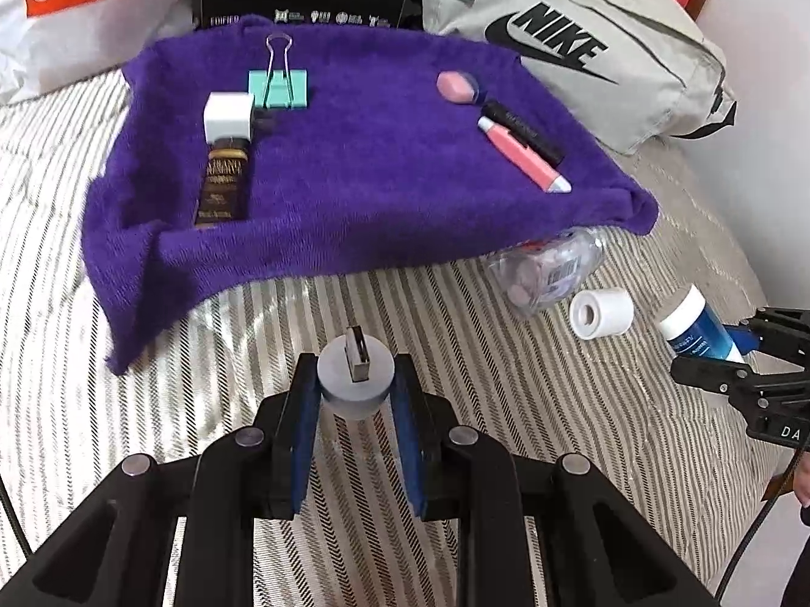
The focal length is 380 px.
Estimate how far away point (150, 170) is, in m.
0.17
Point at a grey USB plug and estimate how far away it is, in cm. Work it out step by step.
Location: (355, 384)
Edge pixels: (320, 353), (387, 396)
Span in pixels = sqrt((387 - 320)**2 + (396 - 353)**2) = 80 px
Physical span ~ 2.4 cm
Depth = focal length * physical span / span in pixels = 380 * 2.4 / 80 = 11.4 cm
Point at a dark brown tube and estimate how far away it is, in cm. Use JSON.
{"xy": [223, 188], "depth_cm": 18.4}
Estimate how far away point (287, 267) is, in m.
0.17
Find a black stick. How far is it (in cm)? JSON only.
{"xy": [522, 130], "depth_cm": 27.0}
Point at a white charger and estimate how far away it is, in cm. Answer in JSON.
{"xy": [229, 118], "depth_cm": 19.8}
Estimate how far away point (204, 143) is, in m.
0.21
